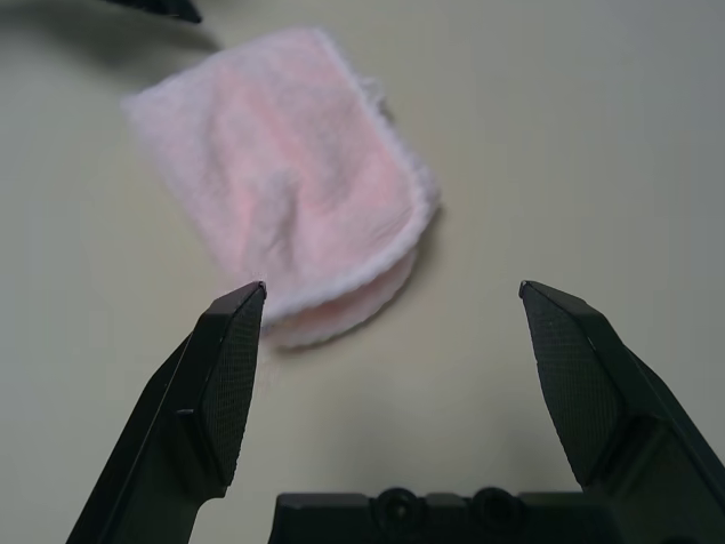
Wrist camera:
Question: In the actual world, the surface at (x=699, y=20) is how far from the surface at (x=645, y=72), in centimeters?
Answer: Close to 6.9 centimetres.

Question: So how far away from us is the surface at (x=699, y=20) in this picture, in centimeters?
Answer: Roughly 34.4 centimetres.

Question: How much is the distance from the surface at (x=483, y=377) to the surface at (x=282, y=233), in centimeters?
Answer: About 14.0 centimetres apart.

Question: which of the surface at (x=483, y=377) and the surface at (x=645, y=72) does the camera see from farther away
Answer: It's the surface at (x=645, y=72).

